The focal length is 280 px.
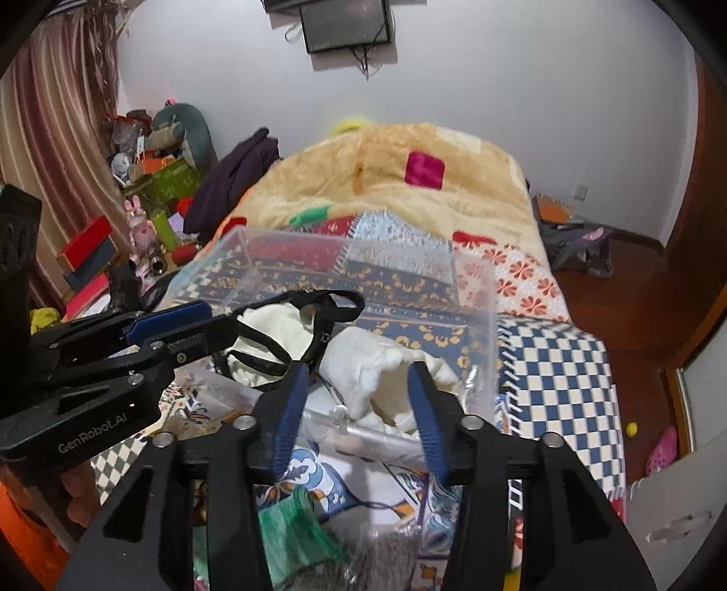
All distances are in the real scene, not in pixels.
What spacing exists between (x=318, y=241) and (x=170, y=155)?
174.0cm

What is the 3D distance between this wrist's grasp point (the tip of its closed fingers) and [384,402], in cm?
3.1

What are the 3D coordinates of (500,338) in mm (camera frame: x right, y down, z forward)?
(139, 36, 244)

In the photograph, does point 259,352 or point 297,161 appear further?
point 297,161

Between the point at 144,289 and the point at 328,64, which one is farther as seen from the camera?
the point at 328,64

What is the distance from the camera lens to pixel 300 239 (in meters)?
0.262

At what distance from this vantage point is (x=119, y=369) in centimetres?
7.9

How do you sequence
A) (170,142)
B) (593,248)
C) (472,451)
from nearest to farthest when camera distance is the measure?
(472,451), (593,248), (170,142)

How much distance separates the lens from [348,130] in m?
1.267

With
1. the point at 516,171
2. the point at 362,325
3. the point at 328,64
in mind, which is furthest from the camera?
the point at 328,64

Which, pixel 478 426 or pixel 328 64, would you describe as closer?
pixel 478 426

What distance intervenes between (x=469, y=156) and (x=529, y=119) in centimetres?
90.0

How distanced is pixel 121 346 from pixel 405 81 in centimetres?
143.9

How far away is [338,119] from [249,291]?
130.9cm

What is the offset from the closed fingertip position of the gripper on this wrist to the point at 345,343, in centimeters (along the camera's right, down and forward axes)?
(-0.7, -1.1, 4.6)

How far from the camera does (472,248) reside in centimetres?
43.9

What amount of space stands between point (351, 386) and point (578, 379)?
8.86 inches

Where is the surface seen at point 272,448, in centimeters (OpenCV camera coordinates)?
(-2.3, 4.0, 6.7)

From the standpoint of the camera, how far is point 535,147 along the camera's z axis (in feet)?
3.452

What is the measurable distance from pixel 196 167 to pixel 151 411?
1783 mm

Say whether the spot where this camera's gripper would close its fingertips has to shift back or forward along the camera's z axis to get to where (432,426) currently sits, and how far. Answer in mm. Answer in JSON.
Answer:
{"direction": "back", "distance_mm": 49}

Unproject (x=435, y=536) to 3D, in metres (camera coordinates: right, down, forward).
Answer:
(0.053, 0.157, 0.133)

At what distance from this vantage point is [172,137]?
3.922 feet

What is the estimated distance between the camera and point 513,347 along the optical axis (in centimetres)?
23.5

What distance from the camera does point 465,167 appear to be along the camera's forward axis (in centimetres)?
55.1

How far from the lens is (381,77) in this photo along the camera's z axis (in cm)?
101.9

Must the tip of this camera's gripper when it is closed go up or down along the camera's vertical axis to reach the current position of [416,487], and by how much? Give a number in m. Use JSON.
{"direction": "down", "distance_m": 0.092}
